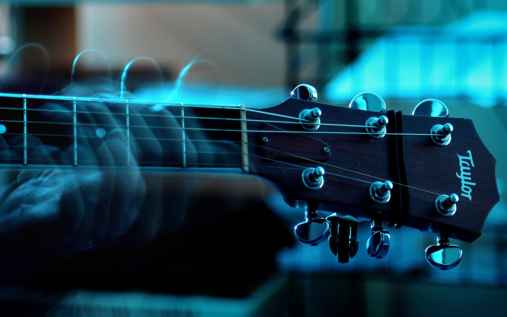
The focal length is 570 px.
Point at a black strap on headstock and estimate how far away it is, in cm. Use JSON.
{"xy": [398, 171], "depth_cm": 38.4}
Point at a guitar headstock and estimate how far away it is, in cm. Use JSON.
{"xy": [375, 170], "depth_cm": 38.5}
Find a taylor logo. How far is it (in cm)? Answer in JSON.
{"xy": [466, 174], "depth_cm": 39.5}
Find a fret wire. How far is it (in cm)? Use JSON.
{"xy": [75, 134], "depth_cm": 36.9}
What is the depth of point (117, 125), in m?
0.372
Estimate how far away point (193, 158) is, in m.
0.371
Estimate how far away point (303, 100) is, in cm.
38.7
